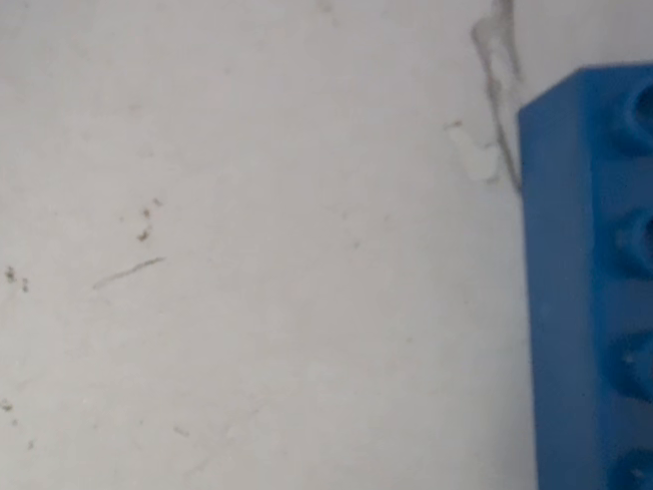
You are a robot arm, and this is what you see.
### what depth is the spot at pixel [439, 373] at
119 mm

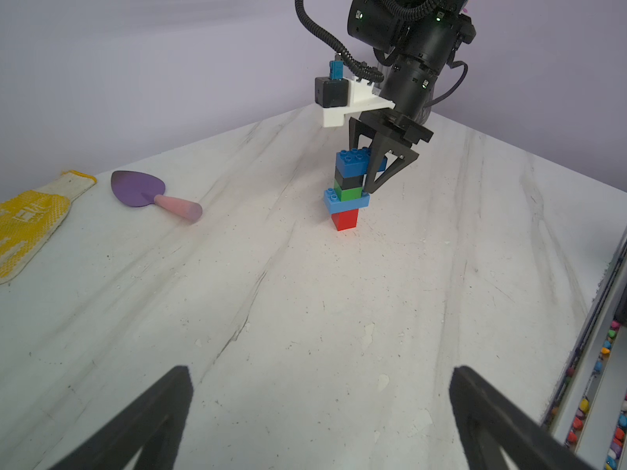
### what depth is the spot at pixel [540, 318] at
329 mm

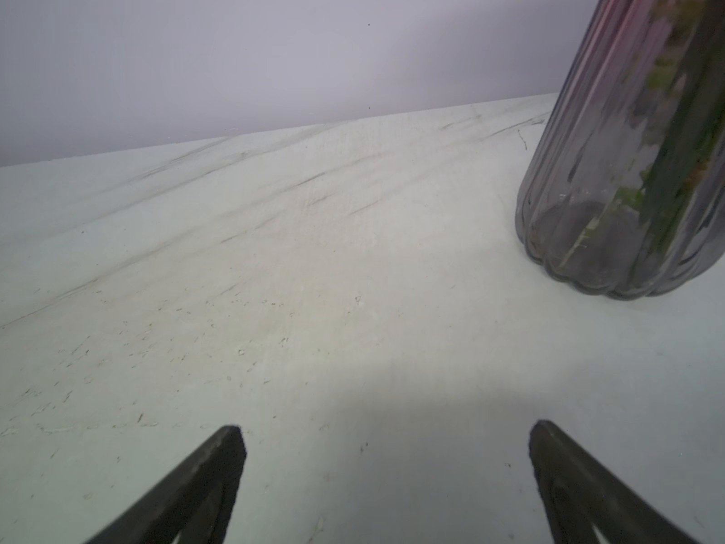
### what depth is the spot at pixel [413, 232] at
226 mm

